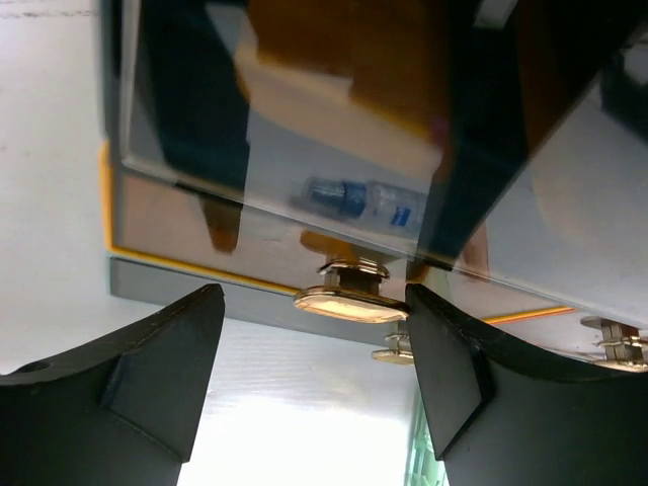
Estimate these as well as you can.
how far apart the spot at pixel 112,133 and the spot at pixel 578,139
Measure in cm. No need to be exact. Straight line: 8 centimetres.
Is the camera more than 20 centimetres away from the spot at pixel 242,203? no
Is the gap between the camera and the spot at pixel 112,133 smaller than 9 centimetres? yes
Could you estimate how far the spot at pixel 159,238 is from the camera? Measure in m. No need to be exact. Estimated at 0.12 metres.
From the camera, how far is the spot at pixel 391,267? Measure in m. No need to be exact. Approximately 0.12 metres.
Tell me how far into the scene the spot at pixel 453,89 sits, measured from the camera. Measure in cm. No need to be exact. The depth is 6 centimetres.
